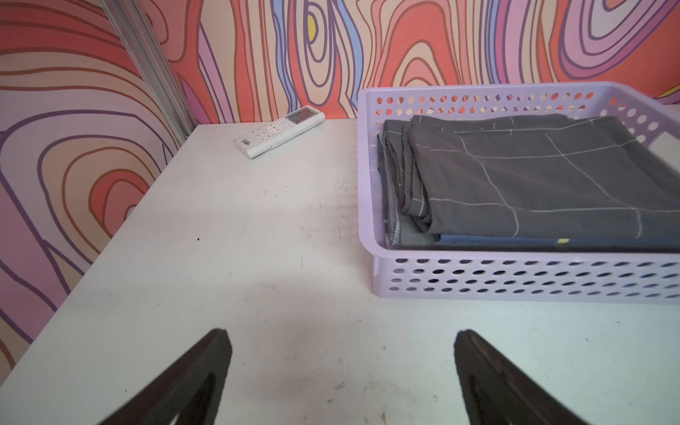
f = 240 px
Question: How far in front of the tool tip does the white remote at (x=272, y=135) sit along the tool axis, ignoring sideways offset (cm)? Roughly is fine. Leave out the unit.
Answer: 34

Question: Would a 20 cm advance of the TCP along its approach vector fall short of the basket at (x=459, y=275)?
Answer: Nope

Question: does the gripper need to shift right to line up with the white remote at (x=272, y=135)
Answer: Nope

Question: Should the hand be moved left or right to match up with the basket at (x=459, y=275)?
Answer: right

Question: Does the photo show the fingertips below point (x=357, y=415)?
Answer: Nope

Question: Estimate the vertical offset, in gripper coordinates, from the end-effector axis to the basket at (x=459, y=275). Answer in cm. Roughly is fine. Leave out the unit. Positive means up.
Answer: -4

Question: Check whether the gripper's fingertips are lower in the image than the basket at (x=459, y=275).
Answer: Yep

